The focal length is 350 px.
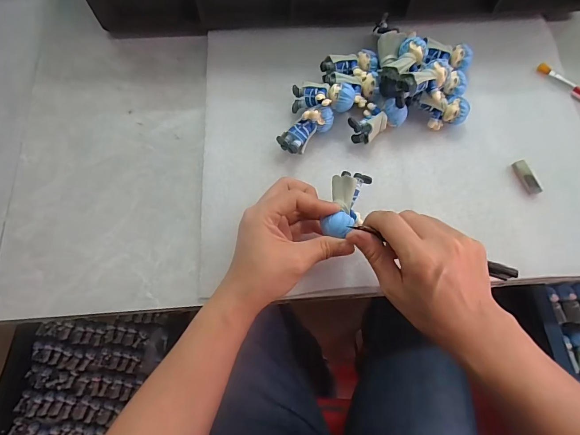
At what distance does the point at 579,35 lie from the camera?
17.42 inches

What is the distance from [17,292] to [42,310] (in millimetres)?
29

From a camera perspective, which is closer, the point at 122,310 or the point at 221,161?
the point at 122,310

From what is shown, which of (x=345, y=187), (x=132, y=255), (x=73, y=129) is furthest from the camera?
(x=73, y=129)

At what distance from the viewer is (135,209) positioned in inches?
13.61

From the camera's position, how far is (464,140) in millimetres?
373

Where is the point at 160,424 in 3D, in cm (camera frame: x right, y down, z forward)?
(-9.1, 14.4, 24.4)

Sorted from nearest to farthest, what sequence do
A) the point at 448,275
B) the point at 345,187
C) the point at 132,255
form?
the point at 448,275 → the point at 345,187 → the point at 132,255

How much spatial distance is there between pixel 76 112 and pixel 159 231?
0.582 feet

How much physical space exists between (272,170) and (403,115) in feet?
0.477

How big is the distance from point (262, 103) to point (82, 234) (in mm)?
228

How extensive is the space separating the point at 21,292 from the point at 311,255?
265 millimetres

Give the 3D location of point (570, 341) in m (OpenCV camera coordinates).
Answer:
(0.416, 0.184, 0.518)

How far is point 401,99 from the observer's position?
0.345 metres

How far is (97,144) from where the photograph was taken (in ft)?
1.223

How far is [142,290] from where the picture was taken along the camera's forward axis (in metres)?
0.320

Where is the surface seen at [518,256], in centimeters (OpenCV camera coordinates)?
(21.3, 3.6, 32.6)

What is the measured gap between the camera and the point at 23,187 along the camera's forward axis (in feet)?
1.159

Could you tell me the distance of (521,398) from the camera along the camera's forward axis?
0.235 m

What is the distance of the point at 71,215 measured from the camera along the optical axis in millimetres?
347

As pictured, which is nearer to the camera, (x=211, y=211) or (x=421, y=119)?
(x=211, y=211)

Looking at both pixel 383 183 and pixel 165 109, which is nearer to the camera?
pixel 383 183

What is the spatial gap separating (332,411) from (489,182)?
47.7cm
